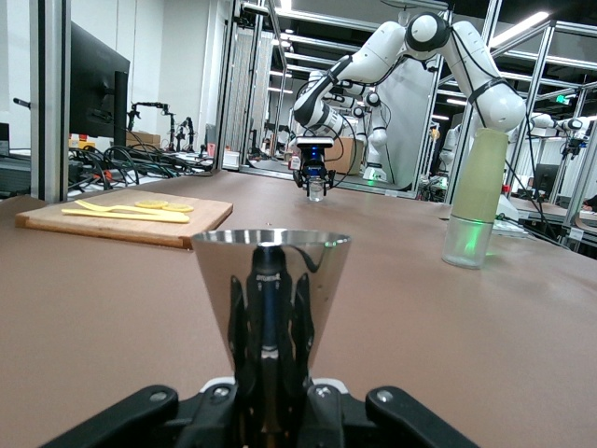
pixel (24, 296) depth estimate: 30.7cm
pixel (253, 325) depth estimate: 10.3cm
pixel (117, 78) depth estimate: 124.4cm
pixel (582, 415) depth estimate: 25.7cm
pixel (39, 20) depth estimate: 56.1cm
